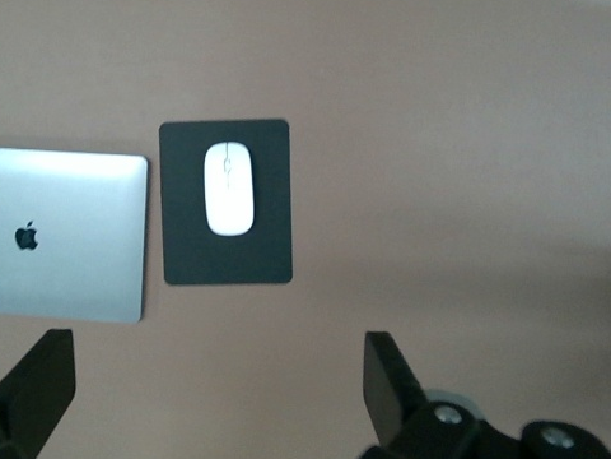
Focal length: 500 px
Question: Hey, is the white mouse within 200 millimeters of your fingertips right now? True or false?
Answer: False

